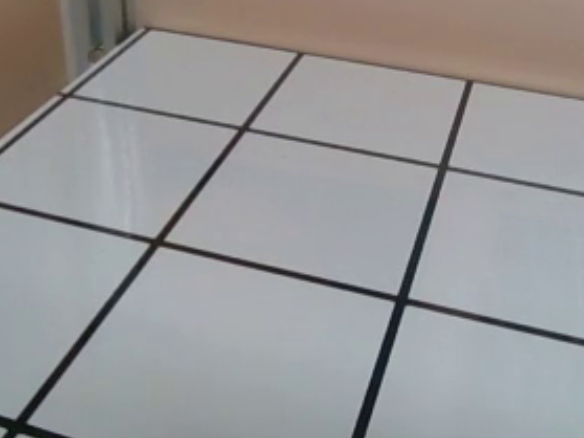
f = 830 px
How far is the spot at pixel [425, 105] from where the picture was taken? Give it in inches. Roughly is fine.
about 17 inches
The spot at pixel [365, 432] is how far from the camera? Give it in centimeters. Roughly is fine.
about 26 centimeters
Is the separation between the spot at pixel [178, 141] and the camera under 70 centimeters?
yes
